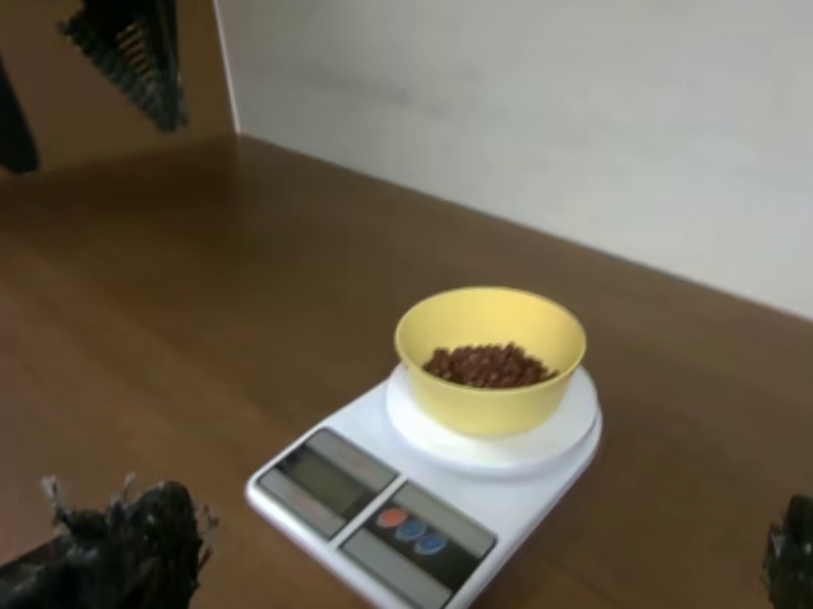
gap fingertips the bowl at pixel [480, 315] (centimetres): 34.7
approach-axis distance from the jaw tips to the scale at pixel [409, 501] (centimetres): 19.5
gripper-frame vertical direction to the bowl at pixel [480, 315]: down
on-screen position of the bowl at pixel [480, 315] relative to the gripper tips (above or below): above
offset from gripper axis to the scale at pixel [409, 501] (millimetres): 49 to the left, 179 down
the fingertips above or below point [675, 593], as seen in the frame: above
